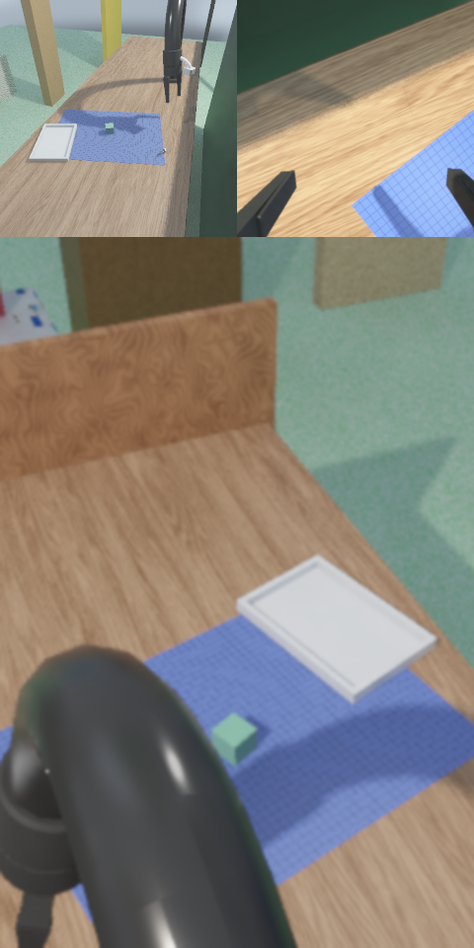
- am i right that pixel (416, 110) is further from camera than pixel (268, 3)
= no
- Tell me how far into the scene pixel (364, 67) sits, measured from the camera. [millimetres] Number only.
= 220
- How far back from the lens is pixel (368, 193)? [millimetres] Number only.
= 221
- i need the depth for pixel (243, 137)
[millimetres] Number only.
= 217
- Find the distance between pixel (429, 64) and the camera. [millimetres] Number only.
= 222
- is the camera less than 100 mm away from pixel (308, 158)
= no
